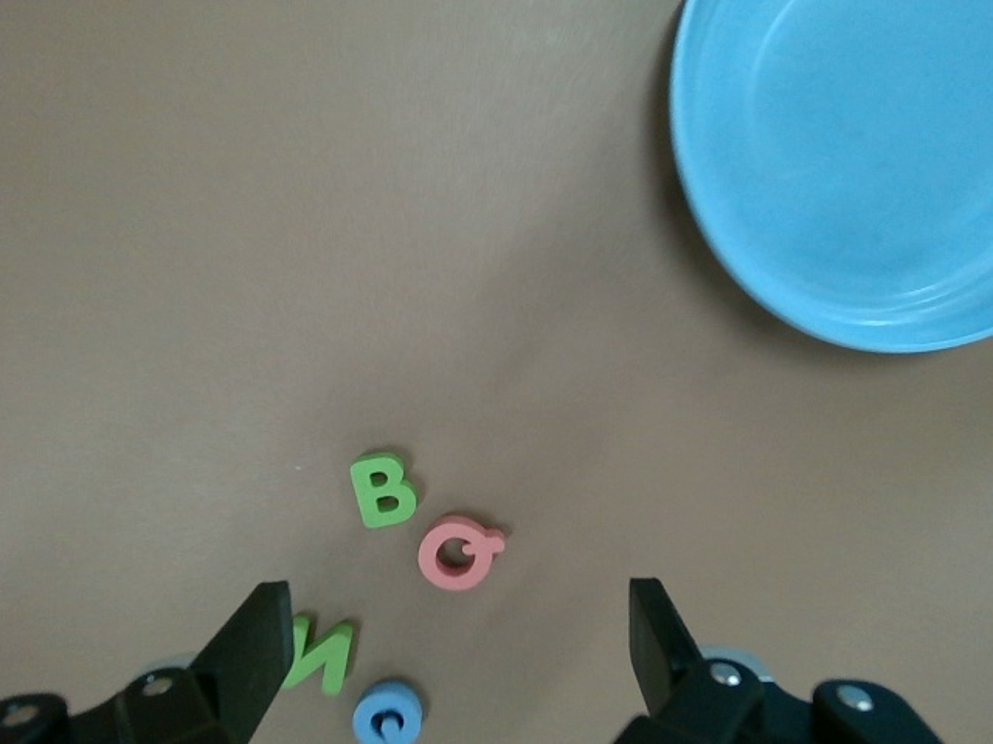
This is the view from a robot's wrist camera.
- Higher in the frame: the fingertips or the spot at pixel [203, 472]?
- the spot at pixel [203, 472]
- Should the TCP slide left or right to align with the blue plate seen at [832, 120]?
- right
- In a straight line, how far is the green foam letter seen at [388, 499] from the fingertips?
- ~11.0 centimeters
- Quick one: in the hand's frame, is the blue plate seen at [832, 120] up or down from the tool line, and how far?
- up by 15.3 centimeters
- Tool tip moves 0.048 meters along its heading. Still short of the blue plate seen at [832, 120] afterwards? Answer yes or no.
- yes
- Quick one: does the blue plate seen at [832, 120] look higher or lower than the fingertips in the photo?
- higher
